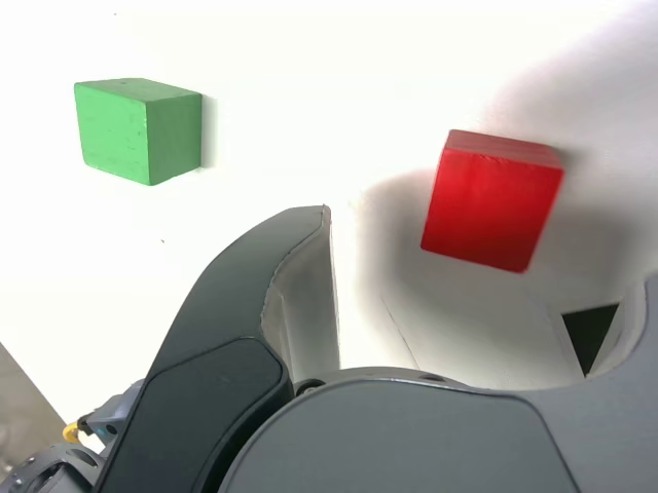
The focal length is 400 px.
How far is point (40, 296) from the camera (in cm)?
33.1
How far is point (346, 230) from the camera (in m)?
0.209
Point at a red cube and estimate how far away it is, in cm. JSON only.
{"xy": [491, 199], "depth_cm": 13.9}
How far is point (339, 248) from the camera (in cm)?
21.5
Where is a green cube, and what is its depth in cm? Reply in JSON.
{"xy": [137, 128], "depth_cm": 17.8}
